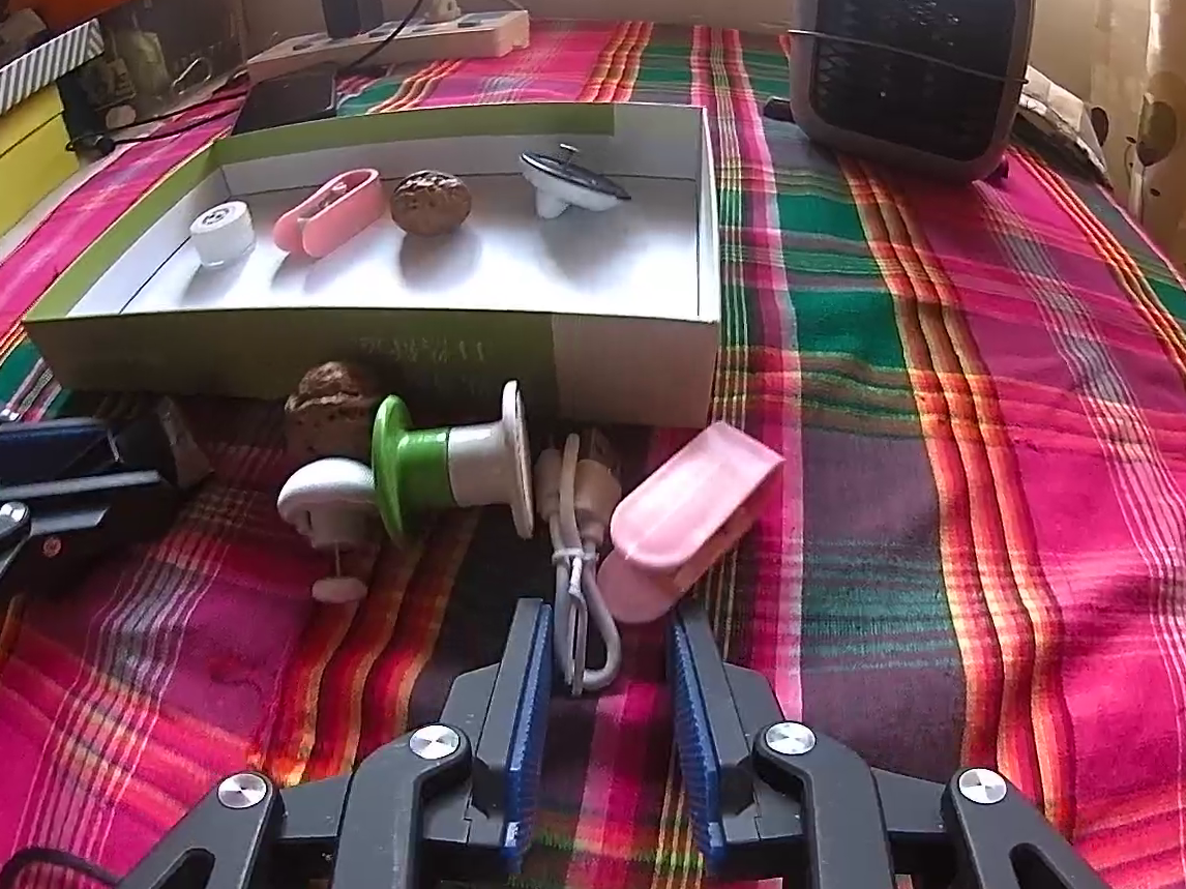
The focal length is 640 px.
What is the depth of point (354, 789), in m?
0.068
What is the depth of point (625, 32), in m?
0.460
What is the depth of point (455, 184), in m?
0.213
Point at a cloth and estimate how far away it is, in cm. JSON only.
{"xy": [1040, 542], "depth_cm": 13.8}
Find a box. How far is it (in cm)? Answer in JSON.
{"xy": [597, 314], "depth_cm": 13.8}
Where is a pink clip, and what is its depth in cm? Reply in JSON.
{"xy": [701, 500], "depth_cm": 12.3}
